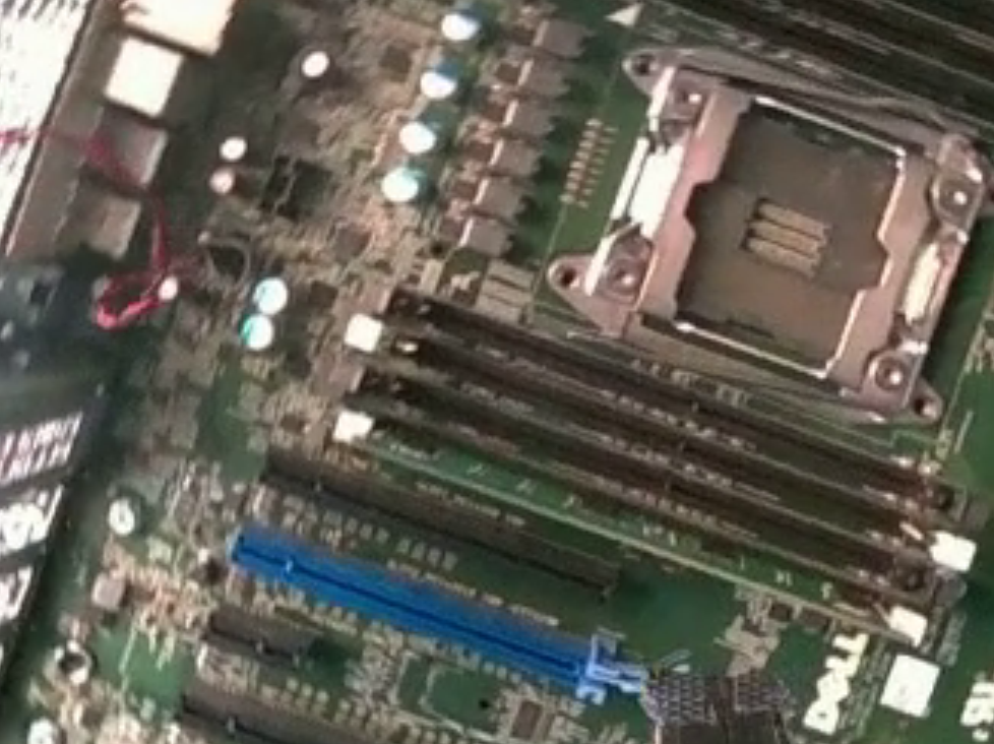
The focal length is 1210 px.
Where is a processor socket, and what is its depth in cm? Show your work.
Location: (782, 242)
Edges: (627, 176), (946, 289)
Apparent size = √((946 − 627)² + (289 − 176)²) = 338 px
Actual size ≈ 8.4 cm
Depth = focal length × actual size / apparent size = 1210 × 8.4 / 338 = 30.1 cm
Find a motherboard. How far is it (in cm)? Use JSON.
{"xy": [721, 242], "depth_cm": 29.9}
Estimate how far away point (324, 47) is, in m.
0.299
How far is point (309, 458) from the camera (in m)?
0.298
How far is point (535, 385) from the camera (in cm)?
29.6
